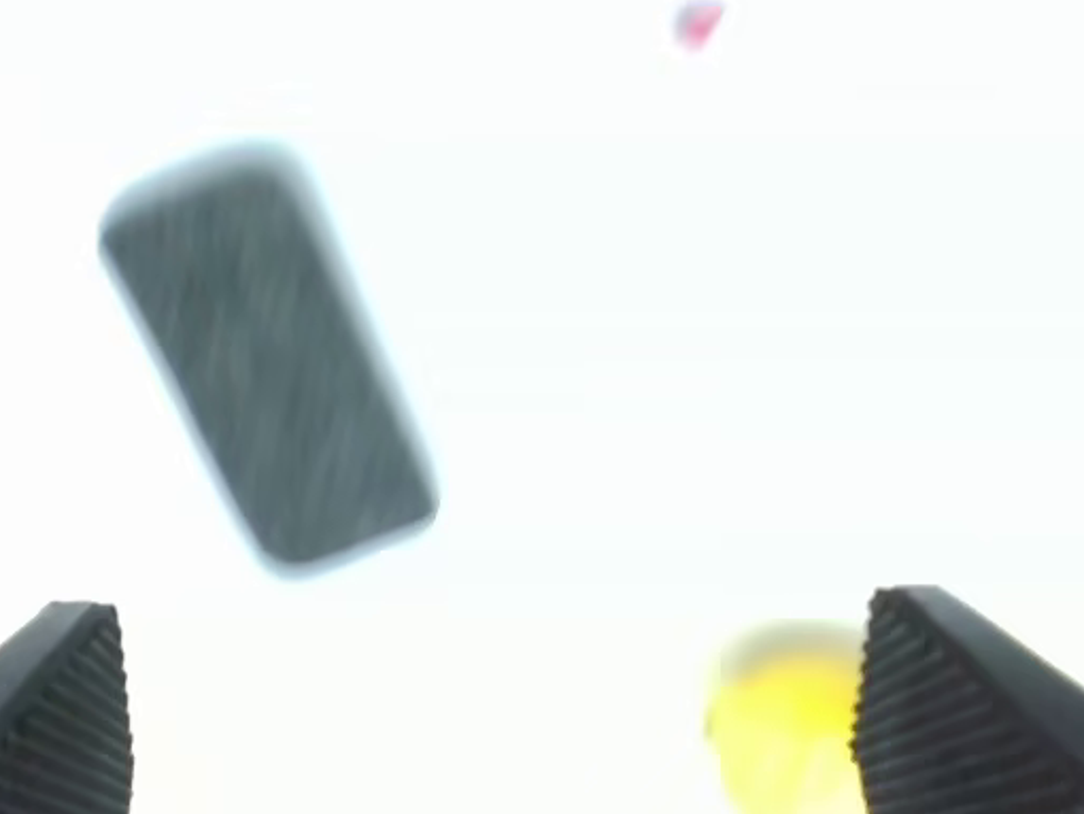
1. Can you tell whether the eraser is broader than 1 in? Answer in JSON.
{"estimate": true}
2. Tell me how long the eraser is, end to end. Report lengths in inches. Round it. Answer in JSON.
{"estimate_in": 4}
